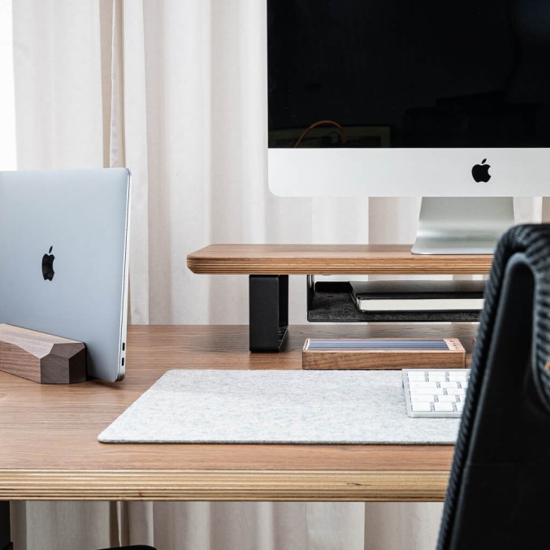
Estimate the distance between the camera and the imac computer. Use a full sentence. The estimated depth of the imac computer from the camera is 1.40 m.
At what distance from the camera does the silver imac bezel appear? Use a full sentence. The range from the camera to the silver imac bezel is 1.39 m.
In this picture, how far from the camera is the white felt desk mat? Use a full sentence. The range from the camera to the white felt desk mat is 1.09 m.
How far does the camera sit from the imac stand? Use a full sentence. Looking through the camera, the imac stand is about 1.43 m away.
